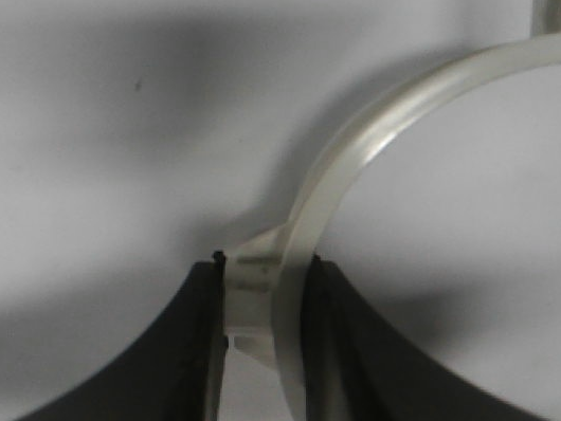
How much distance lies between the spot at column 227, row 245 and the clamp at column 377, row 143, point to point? ~5.0 cm
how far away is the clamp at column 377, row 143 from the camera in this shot ~11.7 cm
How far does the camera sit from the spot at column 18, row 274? ~12.7 cm
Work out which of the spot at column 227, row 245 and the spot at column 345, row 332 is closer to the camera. the spot at column 345, row 332
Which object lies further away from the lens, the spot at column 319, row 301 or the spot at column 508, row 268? the spot at column 508, row 268
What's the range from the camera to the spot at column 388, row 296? ~15.6 cm
